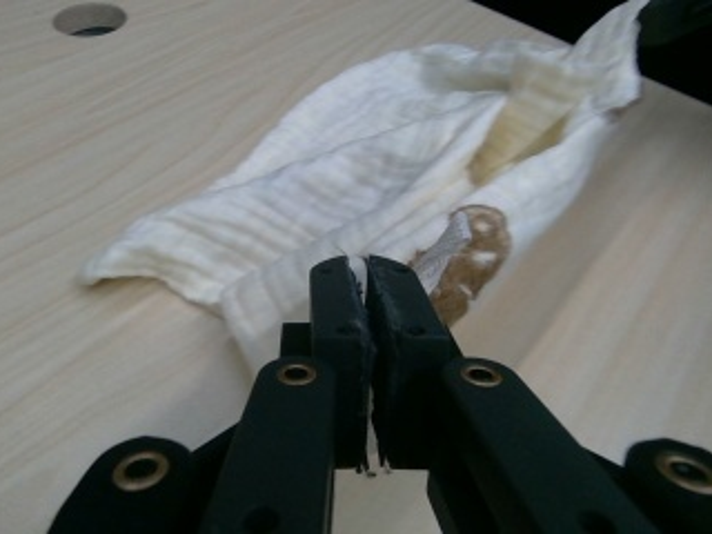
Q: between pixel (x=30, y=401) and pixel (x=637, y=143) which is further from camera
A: pixel (x=637, y=143)
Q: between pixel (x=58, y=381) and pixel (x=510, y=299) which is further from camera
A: pixel (x=510, y=299)
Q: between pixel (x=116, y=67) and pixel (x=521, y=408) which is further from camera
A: pixel (x=116, y=67)
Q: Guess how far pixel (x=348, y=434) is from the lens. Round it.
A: 3 inches
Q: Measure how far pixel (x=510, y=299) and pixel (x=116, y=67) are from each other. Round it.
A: 11 inches
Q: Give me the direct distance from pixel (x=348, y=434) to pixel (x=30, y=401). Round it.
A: 6 inches
